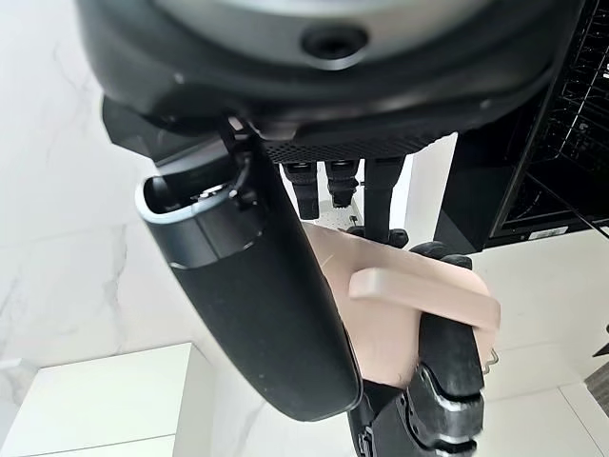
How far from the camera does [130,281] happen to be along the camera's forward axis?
1.098 m

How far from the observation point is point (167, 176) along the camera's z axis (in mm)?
67

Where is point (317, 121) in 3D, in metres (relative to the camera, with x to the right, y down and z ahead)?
(0.003, -0.025, 0.061)

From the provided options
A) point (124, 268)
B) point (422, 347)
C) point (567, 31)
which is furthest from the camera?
point (124, 268)

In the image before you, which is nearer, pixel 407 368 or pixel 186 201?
pixel 186 201

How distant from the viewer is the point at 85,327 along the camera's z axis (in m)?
1.247

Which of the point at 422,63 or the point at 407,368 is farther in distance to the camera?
the point at 407,368

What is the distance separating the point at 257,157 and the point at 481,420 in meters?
0.150

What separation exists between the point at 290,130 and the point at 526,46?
0.043 m

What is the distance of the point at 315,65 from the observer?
49 mm

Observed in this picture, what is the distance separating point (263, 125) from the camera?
6.2cm

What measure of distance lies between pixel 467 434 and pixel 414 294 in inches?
2.63

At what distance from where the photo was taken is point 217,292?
74mm

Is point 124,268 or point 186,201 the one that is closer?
point 186,201

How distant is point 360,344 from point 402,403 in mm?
40

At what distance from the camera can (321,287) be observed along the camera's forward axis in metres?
0.087

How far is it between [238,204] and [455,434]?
141 millimetres

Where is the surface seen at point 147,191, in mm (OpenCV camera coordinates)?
(-37, -11, 69)

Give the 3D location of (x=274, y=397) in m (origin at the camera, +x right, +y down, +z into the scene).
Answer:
(-0.009, 0.052, 0.095)

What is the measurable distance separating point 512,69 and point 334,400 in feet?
0.329

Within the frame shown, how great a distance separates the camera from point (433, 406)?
134 millimetres

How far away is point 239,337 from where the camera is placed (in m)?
0.081

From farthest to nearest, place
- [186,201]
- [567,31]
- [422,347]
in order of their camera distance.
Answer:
[422,347]
[186,201]
[567,31]
